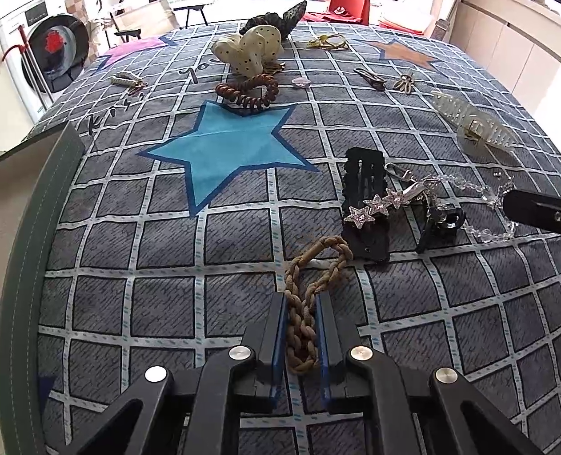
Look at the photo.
[request] Has the star-shaped clip near (373, 208) got more than 29 cm of space between it and the camera? Write 1 for yes and 0 for no.
[reply] 0
[request] Judge whether point (347, 241) lies more than 10 cm away from the camera. Write 1 for yes and 0 for no.
[reply] 1
[request] Depth of point (67, 257) from the viewer in centimetres? Just the number.
[reply] 14.4
[request] Point (493, 66) is further than point (464, 121) by how much in centimetres? Just the number.
[reply] 88.8
[request] camera to the dotted cream scrunchie near (250, 49) distance pls
Give it in centimetres. Just the number.
[reply] 23.8
